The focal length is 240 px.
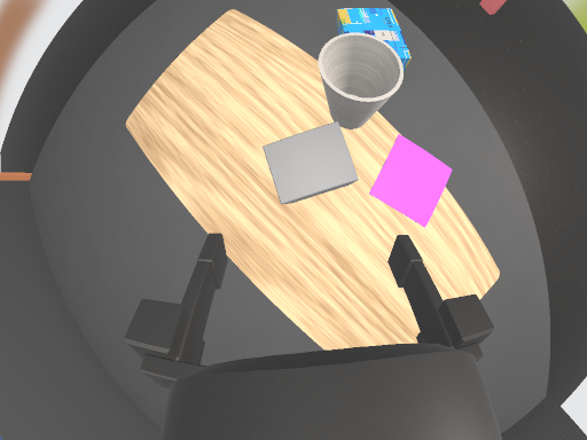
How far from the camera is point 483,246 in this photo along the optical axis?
0.236m

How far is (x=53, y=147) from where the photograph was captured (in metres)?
0.327

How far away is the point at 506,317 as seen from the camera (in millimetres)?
236

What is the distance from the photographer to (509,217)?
0.227 m

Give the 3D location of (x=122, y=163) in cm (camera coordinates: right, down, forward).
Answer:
(-27.0, -8.9, 29.4)

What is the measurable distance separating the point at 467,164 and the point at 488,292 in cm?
18.2

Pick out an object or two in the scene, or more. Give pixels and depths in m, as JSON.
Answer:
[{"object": "tile", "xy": [411, 181], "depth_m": 0.242}, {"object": "cup", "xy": [359, 77], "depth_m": 0.201}, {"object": "box", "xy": [310, 163], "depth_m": 0.183}]

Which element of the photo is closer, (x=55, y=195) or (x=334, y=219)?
(x=334, y=219)

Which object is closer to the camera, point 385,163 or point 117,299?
point 385,163

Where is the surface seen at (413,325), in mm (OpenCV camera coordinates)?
(156, 138, 258)

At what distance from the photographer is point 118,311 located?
32.4cm

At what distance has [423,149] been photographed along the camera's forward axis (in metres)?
0.239

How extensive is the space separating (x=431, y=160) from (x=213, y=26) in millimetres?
359

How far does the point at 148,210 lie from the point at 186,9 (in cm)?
35.0

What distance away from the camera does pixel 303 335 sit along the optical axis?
0.913ft

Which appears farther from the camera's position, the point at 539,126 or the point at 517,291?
the point at 539,126

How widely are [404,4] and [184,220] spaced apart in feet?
5.921

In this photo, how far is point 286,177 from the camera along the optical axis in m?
0.187
